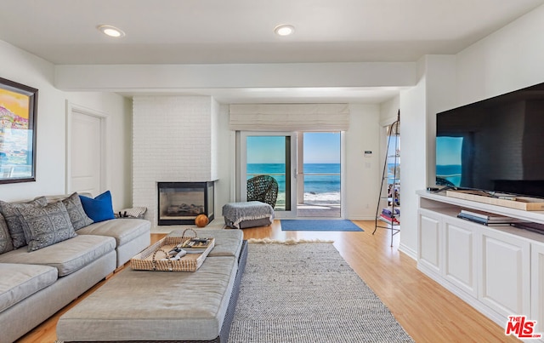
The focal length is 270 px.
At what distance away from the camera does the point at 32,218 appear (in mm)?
2291

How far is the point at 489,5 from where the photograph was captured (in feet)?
7.06

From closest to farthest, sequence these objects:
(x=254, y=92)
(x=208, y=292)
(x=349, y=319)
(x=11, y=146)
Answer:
(x=208, y=292) → (x=349, y=319) → (x=11, y=146) → (x=254, y=92)

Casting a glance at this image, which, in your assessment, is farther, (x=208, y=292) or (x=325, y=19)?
(x=325, y=19)

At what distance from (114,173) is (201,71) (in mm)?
2627

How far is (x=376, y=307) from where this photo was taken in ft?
7.03

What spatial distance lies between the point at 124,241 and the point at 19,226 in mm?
870

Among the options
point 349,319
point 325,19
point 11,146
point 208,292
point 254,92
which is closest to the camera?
point 208,292

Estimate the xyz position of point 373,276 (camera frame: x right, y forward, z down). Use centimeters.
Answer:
(103, 279, 106)

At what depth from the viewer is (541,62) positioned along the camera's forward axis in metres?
2.19

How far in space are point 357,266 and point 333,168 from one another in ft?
13.4

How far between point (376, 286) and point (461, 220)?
93 cm

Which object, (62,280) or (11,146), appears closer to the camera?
(62,280)

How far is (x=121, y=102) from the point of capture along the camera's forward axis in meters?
4.95

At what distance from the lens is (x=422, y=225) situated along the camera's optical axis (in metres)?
2.85

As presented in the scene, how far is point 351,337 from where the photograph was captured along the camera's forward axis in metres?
1.77

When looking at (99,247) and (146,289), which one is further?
(99,247)

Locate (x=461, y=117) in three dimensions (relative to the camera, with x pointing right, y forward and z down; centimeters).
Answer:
(177, 257, -51)

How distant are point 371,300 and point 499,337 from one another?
2.66 feet

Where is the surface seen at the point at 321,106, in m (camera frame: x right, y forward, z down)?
(1.00, 5.50, -1.29)

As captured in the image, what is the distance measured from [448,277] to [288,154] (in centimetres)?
373

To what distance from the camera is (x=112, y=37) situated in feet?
8.78

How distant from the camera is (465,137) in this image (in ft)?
8.26
